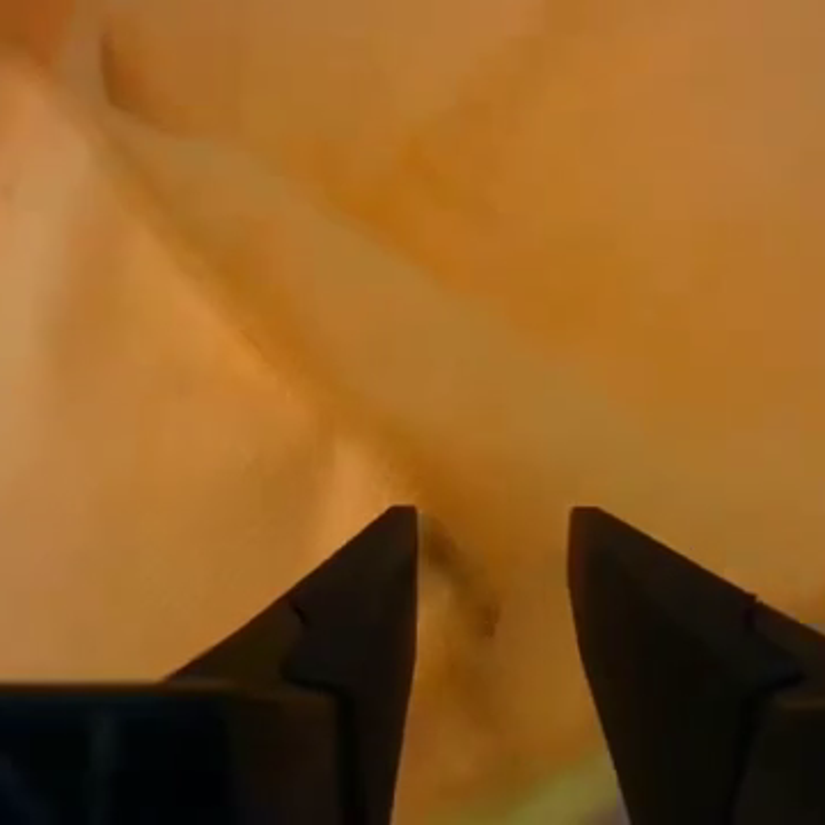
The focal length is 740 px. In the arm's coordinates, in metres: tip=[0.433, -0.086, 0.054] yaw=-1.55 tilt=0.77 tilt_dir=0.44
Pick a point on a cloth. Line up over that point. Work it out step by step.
Cloth: at (816, 214)
Where the gripper would land: (577, 585)
Gap right in the picture ~ 0.056 m
Gap up in the picture ~ 0.073 m
Picture right, in the arm's axes = (cos(yaw), sin(yaw)) = (cos(-1.55), sin(-1.55)) = (0.021, -1.000)
Picture up, in the arm's axes = (-sin(yaw), cos(yaw)) = (1.000, 0.021)
Move = gap right * picture right + gap up * picture up = 0.056 * (0.021, -1.000) + 0.073 * (1.000, 0.021) = (0.074, -0.054) m
Target = tip + move = (0.433, -0.086) + (0.074, -0.054) = (0.507, -0.140) m
Length of the move = sqrt(0.074**2 + (-0.054)**2) = 0.092 m
Already lined up (within 0.02 m)? 0.092 >= 0.02, so no
